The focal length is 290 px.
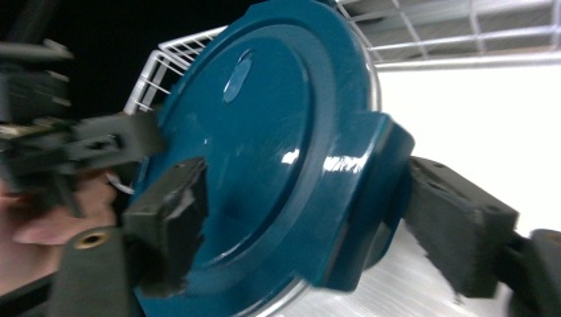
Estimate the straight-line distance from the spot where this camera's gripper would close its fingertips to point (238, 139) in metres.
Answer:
0.03

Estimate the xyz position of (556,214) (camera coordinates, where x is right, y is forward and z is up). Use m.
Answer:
(0.220, 0.228, -0.045)

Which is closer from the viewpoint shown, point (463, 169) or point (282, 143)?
point (282, 143)

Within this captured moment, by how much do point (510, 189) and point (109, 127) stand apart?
0.31 meters

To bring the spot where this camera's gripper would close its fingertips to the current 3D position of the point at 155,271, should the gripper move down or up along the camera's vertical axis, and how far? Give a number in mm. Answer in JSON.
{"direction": "down", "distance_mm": 20}

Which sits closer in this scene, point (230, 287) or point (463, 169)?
point (230, 287)

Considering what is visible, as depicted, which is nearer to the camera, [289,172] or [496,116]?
[289,172]

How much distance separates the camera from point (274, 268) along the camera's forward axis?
0.07m

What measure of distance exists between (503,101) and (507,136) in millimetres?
34

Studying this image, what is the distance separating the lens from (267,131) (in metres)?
0.11

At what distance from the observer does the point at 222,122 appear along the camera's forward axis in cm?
13.8

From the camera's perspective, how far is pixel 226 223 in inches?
3.58

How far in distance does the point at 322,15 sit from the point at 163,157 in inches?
4.60

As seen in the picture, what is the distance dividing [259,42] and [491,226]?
118 mm

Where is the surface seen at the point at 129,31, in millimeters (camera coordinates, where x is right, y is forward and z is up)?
(-535, 1012, 452)

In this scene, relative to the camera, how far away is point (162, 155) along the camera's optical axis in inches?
6.76

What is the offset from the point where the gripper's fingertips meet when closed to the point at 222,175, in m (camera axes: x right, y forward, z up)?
(-0.031, 0.002, 0.000)

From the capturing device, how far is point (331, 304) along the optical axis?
1.084 ft

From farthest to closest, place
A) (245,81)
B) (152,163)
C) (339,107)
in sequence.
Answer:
(152,163) → (245,81) → (339,107)

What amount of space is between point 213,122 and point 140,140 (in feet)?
0.12

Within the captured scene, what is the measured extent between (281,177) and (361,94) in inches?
1.35

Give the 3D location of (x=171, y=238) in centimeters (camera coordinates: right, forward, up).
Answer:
(-2.6, 6.8, -1.9)

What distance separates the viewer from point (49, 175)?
0.16 metres

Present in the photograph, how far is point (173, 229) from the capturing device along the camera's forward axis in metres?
0.07

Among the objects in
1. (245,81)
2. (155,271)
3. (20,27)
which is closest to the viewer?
(155,271)

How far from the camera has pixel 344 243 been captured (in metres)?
0.08

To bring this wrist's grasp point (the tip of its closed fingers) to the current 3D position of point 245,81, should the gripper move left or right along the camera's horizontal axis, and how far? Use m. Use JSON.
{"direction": "left", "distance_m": 0.025}
